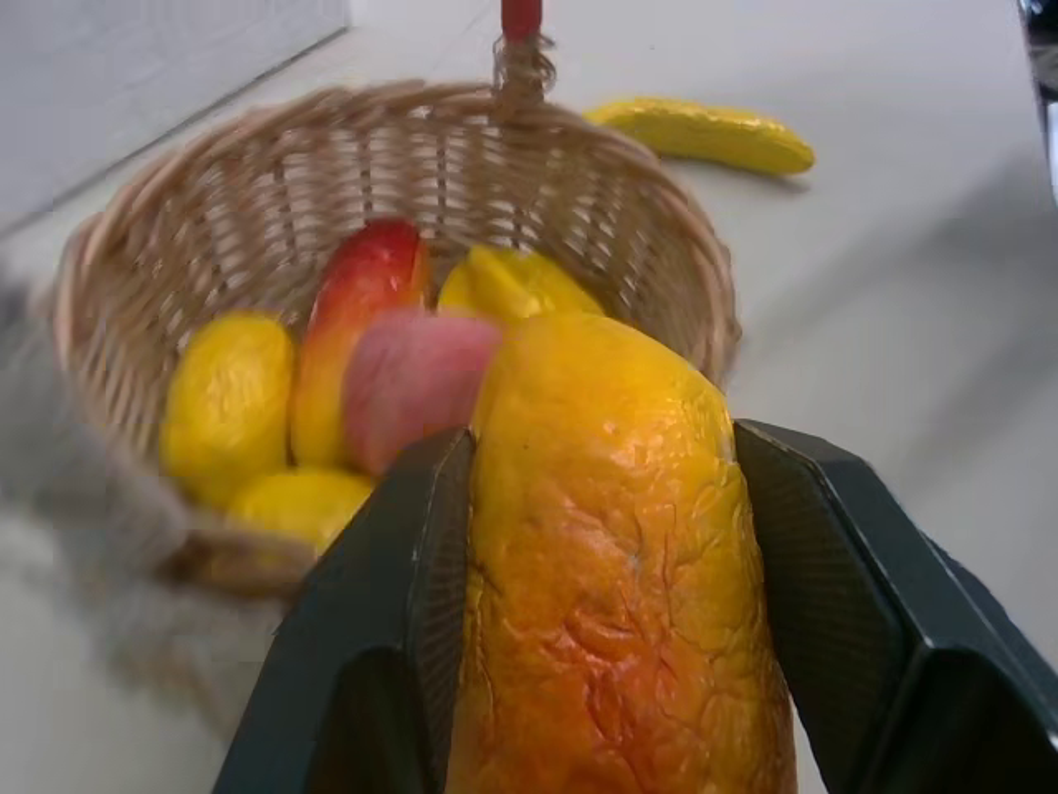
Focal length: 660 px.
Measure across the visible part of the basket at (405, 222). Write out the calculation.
Real size ≈ 19.4 cm
Edge pixels: (59, 274), (674, 182)
Size in the image = √((674 - 59)² + (274 - 182)²) = 622 px
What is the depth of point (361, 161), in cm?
24.8
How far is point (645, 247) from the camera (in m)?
0.246
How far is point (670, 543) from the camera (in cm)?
7.8
